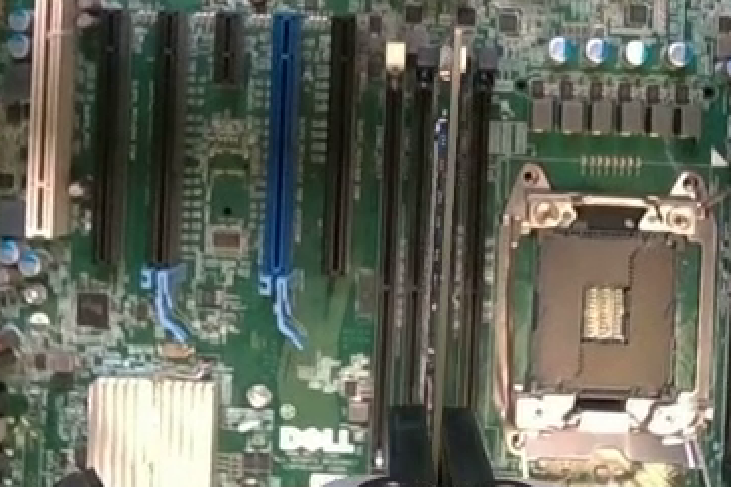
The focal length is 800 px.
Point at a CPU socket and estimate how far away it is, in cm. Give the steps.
Location: (602, 316)
Opposite edges: (599, 449), (608, 197)
Size in the image = sqrt((608 - 599)^2 + (449 - 197)^2) = 252 px
Real size: about 8.7 cm
Depth = focal length * real size / size in the image = 800 * 8.7 / 252 = 27.6 cm
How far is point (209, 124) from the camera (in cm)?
28.7
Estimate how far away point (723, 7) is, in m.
0.283
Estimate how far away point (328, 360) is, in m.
0.286
